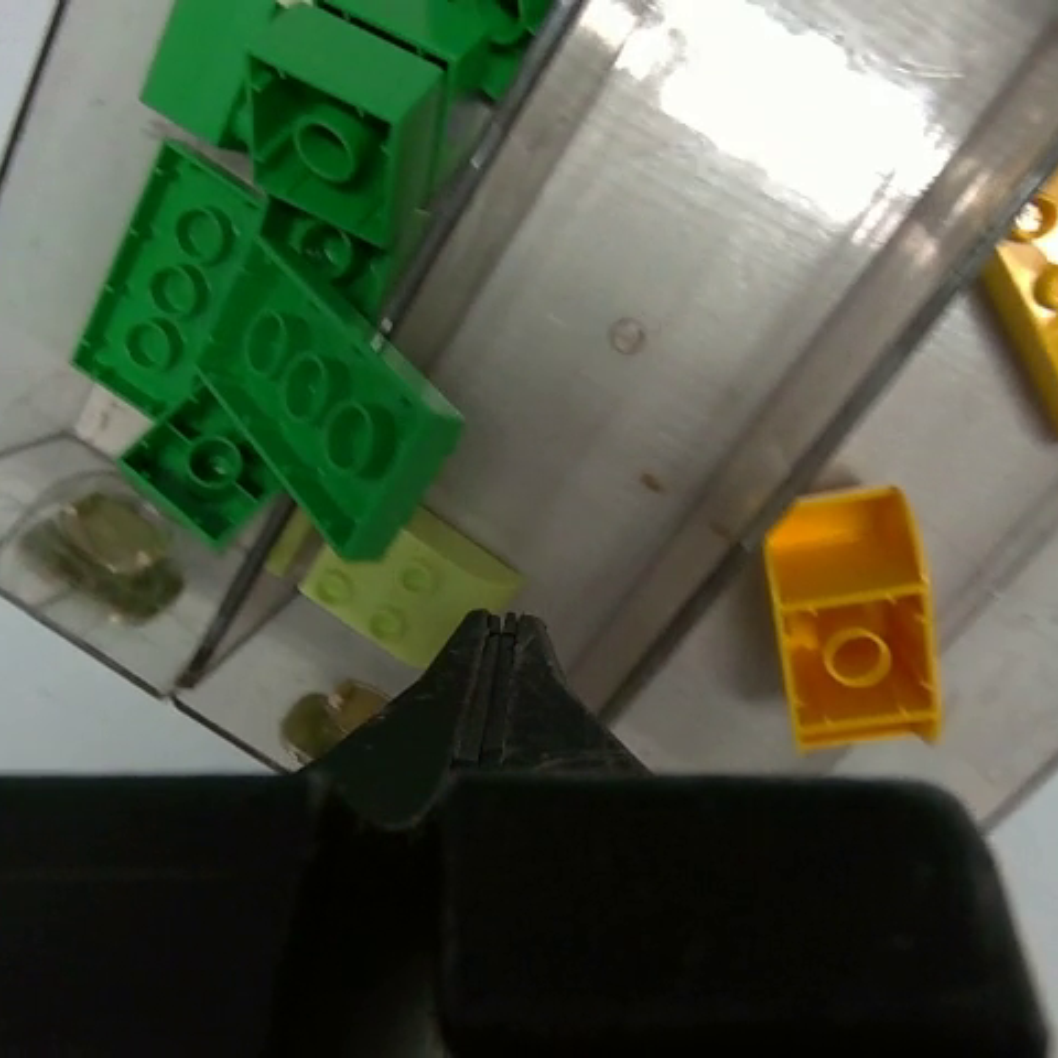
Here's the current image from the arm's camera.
Input: Which object has less sideways clearance from the picture's left border, the green brick at pixel (x=355, y=430) or the orange block at pixel (x=845, y=563)?
Output: the green brick
Input: Rejecting the object shown higher in the frame, which of the green lego at pixel (x=197, y=219) or the green brick at pixel (x=355, y=430) would be chosen?
Output: the green brick
Input: From the camera's view, the space between the green brick at pixel (x=355, y=430) and the orange block at pixel (x=845, y=563) lies on which side of the green brick at pixel (x=355, y=430), left or right?
Output: right
Input: If each object's y is its pixel distance from the top edge of the image, which is nearer zero, the green lego at pixel (x=197, y=219) or the green brick at pixel (x=355, y=430)?
Output: the green lego
